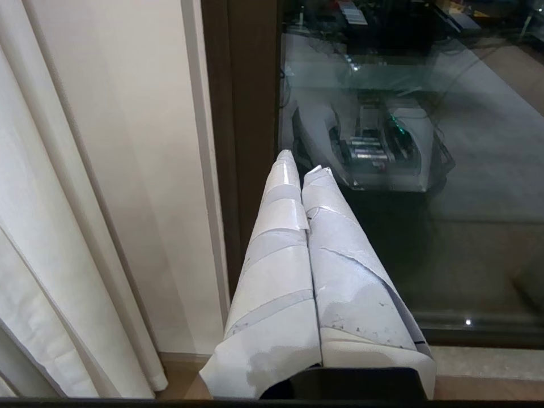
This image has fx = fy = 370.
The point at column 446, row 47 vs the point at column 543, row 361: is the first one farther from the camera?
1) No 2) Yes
1
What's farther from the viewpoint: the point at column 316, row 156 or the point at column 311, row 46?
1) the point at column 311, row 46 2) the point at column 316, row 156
2
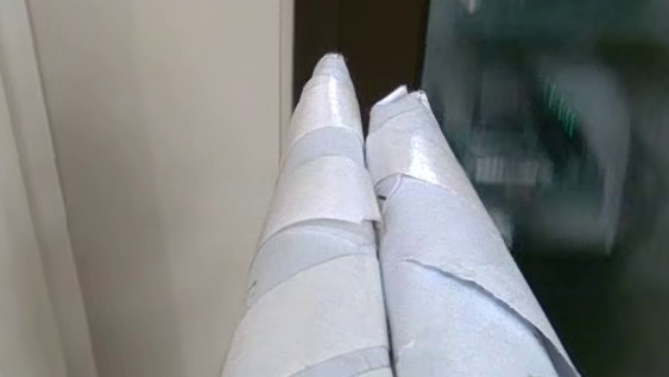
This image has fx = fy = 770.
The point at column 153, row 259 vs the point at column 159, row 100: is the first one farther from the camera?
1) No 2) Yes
2
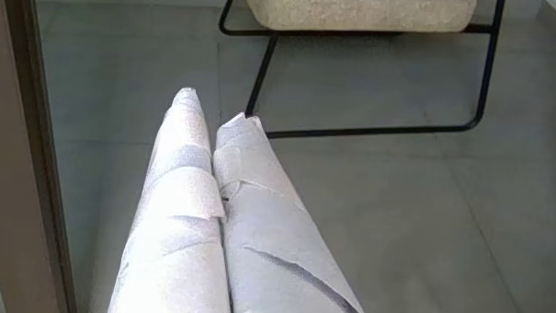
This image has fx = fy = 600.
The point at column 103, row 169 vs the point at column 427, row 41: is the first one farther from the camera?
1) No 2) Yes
1
